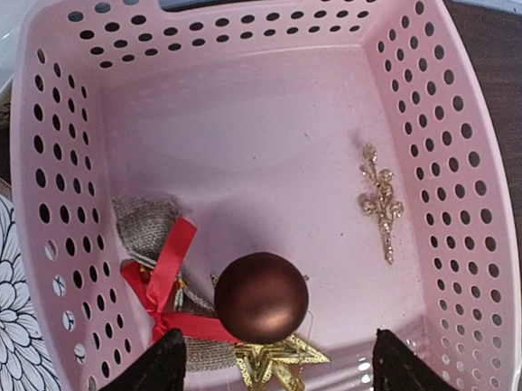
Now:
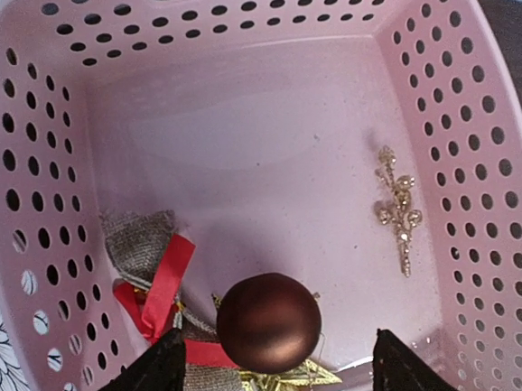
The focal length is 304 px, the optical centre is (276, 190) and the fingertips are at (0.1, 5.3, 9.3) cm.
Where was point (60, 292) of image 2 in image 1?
[76, 262]
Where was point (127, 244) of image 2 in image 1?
[136, 226]
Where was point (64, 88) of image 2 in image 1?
[83, 87]
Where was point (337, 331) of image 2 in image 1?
[325, 314]
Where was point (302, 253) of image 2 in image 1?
[293, 238]
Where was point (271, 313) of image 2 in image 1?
[262, 285]
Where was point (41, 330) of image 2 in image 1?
[59, 292]
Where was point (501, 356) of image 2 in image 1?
[480, 338]
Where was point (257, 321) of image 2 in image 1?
[251, 292]
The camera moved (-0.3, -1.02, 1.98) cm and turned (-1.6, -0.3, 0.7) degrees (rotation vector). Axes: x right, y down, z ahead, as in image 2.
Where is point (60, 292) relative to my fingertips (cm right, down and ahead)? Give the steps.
Match in image 1: (76, 262)
Lens distortion: too large to triangulate
Estimated depth ≈ 9.7 cm
Right of the camera ≈ -8.8 cm
Down from the camera ≈ 4.1 cm
From the fingertips = (right, down, depth) - fingertips = (-8.8, 4.1, 9.7) - (0.1, 5.3, 9.3) = (-8.9, -1.2, 0.4) cm
Between the fingers? no
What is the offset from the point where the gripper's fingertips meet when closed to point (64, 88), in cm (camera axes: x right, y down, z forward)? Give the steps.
Match in image 1: (83, 87)
Lens distortion: too large to triangulate
Estimated depth ≈ 12.7 cm
Right of the camera ≈ -11.1 cm
Down from the camera ≈ -5.3 cm
From the fingertips = (right, down, depth) - fingertips = (-11.1, -5.3, 12.7) - (0.1, 5.3, 9.3) = (-11.2, -10.6, 3.4) cm
Between the fingers? no
